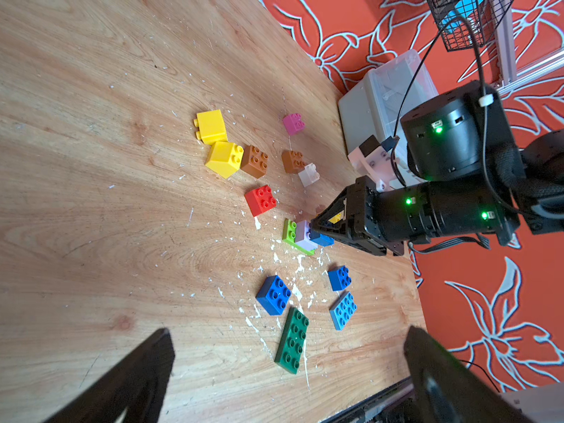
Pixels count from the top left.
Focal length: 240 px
Which of the pink brick at (294, 124) or the blue brick at (273, 297) sits with a smaller gap to the image's upper border? Answer: the pink brick
Turn the image a quarter turn anticlockwise: which of the pink brick at (294, 124) or the blue brick at (273, 297) is then nearer the left-hand edge? Answer: the pink brick
To get the blue brick at (273, 297) sharp after focusing on the pink brick at (294, 124), would the focus have to move farther out? Answer: no
